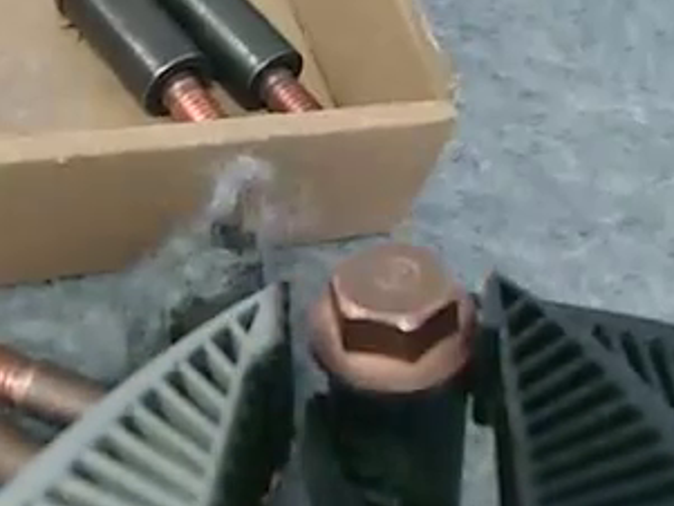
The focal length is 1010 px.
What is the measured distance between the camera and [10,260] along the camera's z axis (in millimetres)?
193

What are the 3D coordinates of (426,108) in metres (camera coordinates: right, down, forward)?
(0.017, -0.028, 0.192)

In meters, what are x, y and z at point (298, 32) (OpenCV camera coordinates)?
(-0.010, -0.057, 0.258)

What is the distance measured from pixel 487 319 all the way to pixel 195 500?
0.043 metres

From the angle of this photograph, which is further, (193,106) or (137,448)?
(193,106)

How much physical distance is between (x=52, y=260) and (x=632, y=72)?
0.163 metres

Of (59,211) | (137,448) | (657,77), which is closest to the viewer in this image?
(137,448)

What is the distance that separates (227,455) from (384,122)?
3.85 inches

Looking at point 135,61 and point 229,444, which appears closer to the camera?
point 229,444

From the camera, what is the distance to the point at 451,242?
0.743ft

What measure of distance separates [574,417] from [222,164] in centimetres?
9.8

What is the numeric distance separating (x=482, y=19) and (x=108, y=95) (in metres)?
0.104

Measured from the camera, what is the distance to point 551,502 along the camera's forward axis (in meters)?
0.093

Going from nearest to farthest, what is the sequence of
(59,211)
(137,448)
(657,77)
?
(137,448) < (59,211) < (657,77)

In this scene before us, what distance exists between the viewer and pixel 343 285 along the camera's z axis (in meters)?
0.123

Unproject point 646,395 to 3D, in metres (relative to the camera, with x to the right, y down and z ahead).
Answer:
(0.032, 0.015, 0.103)

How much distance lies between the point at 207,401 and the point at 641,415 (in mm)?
46

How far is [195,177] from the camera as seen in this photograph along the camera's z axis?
0.186 metres

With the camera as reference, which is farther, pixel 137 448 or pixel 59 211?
pixel 59 211

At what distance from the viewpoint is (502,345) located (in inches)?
4.58

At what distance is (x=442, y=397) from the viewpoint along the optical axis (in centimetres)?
12.2

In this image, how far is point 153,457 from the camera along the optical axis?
0.100 m

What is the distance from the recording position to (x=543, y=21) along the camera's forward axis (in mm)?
277
